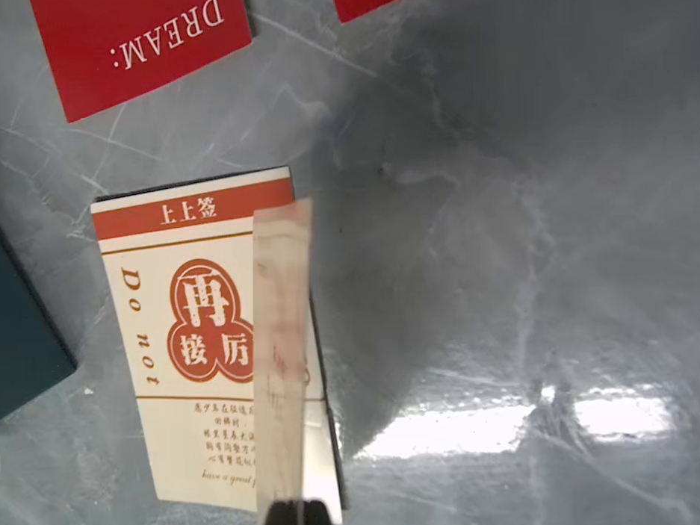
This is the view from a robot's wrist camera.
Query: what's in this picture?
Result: A wrist or gripper camera view of a cream and orange printed card on a grey marbled surface, partly covered by a pale strip, with red pieces and a dark teal object at the edges.
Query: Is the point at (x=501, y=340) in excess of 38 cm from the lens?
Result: No
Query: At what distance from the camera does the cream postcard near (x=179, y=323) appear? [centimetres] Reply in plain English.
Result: About 22.1 cm from the camera.
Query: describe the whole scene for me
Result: A cream and orange card with Chinese characters lies on a grey marbled surface, with a pale translucent strip in front of part of it. Red pieces show at the top edge, one of them printed with "DREAM:" upside down, and a dark teal object sits at the left edge. Bright light reflects off the surface at the lower right.
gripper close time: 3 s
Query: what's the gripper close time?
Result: 3 s
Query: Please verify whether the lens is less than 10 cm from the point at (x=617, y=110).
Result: No
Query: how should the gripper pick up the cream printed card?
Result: Grip it lightly by an edge so it doesn't bend or crease.
